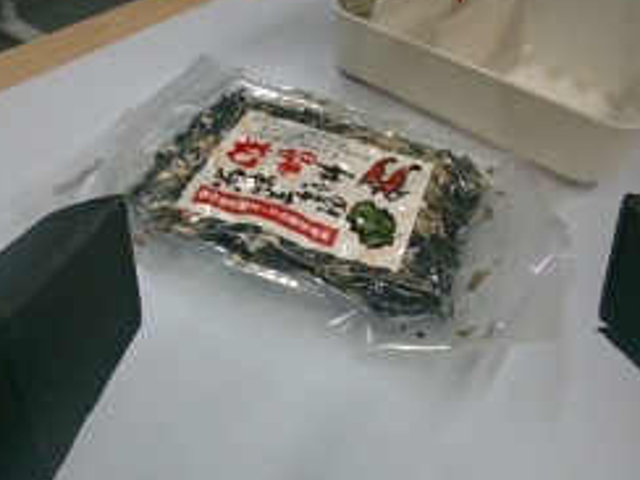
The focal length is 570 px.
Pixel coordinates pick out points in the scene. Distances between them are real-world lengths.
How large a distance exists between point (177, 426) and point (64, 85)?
26.5cm

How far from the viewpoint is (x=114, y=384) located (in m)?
0.236

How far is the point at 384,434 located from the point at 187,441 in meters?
0.079

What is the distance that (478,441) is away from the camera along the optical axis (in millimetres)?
234

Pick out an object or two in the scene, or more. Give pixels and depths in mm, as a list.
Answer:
- packet [318,203]: 302 mm

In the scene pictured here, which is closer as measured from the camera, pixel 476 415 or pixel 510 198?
pixel 476 415

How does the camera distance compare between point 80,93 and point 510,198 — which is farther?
point 80,93

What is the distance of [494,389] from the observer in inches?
9.94

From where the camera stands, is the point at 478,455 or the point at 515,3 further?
the point at 515,3

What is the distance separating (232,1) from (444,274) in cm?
34.8

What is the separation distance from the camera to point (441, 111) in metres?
0.390

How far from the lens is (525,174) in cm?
35.0

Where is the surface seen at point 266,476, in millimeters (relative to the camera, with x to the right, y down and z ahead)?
(-20, 90, 216)

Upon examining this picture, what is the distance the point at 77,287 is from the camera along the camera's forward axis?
7.9 centimetres

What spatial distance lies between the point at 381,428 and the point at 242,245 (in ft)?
0.350

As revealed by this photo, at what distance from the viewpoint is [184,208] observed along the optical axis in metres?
0.293

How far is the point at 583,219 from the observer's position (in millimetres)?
345

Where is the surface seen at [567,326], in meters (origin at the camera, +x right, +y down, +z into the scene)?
(0.126, 0.044, 0.283)
